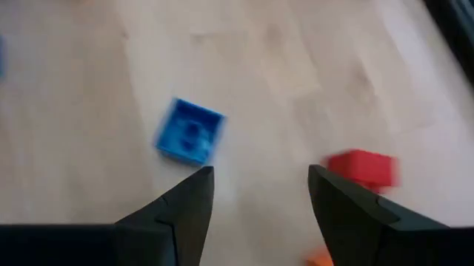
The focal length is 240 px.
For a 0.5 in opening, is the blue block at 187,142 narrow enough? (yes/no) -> No.
